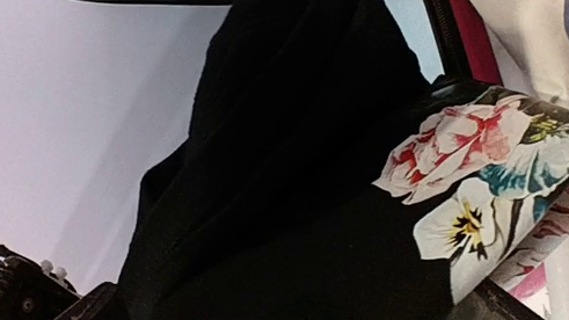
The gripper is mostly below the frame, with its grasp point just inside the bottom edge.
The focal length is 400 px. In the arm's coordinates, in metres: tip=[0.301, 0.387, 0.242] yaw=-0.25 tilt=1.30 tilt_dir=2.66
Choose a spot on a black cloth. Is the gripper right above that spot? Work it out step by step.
Black cloth: at (285, 176)
Where the gripper would land: (321, 300)
Gap right in the image ≈ -0.043 m
Gap up in the image ≈ 0.019 m
Image right, in the arm's axes = (cos(yaw), sin(yaw)) = (cos(-0.25), sin(-0.25)) = (0.969, -0.247)
Image up, in the arm's axes = (-sin(yaw), cos(yaw)) = (0.247, 0.969)
Move = gap right · image right + gap up · image up = -0.043 · (0.969, -0.247) + 0.019 · (0.247, 0.969) = (-0.037, 0.029) m
Goal = tip + move = (0.301, 0.387) + (-0.037, 0.029) = (0.264, 0.416) m
Length of the move = √((-0.037)² + 0.029²) = 0.047 m
Lined up (within 0.02 m)? 0.047 ≥ 0.02, so no
